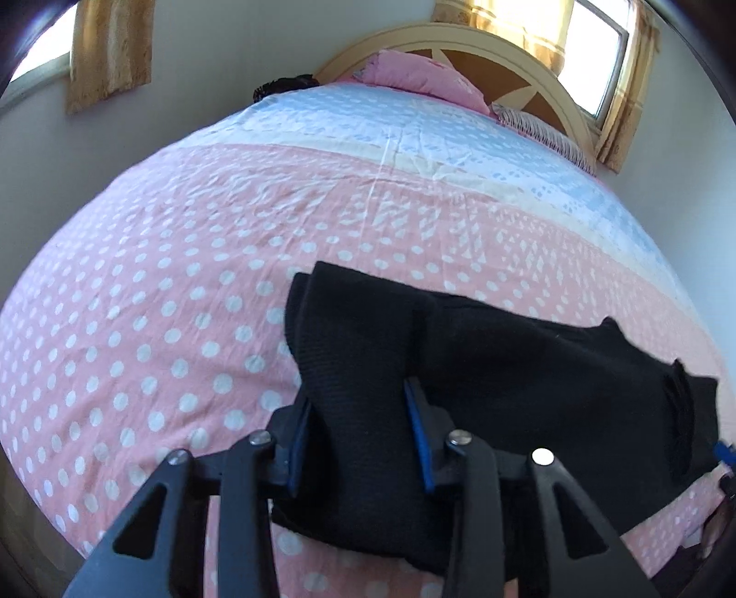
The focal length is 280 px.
The spot at pixel <549, 336> is at a depth of 14.1 cm.
The spot at pixel <534, 255> is at a depth of 23.9 cm.
The spot at pixel <120, 255> is at a depth of 14.7 cm.
The spot at pixel <307, 87> is at a depth of 116.5 cm.
The spot at pixel <392, 306> is at a depth of 12.7 cm.
